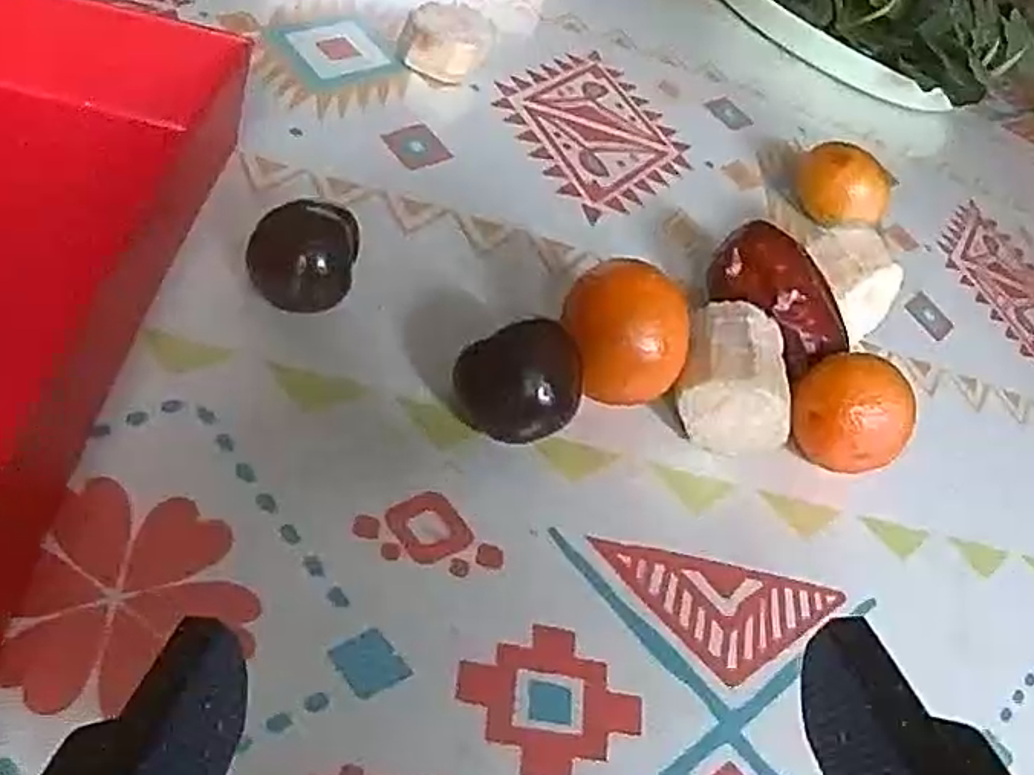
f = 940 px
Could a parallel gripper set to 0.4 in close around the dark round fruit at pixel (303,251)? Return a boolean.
False
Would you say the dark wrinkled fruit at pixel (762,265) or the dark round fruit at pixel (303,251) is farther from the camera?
dark wrinkled fruit
